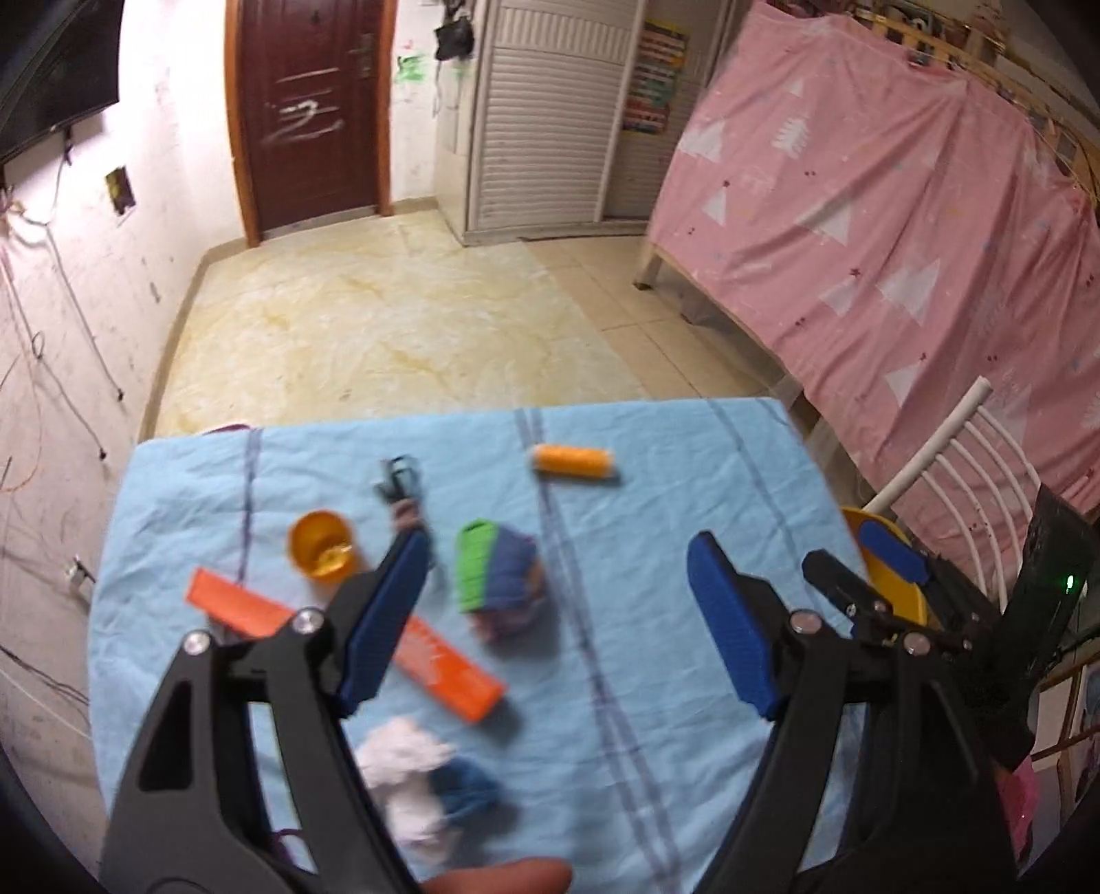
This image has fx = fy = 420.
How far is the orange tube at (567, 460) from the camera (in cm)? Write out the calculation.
Actual size: about 5.4 cm
Edges: (532, 457), (614, 465)
Apparent size = sqrt((614 - 532)^2 + (465 - 457)^2) = 82 px
Distance from the camera = focal length * actual size / apparent size = 420 * 5.4 / 82 = 27.7 cm
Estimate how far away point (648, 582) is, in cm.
24.0
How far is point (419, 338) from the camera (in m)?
1.478
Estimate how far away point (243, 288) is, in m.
1.560
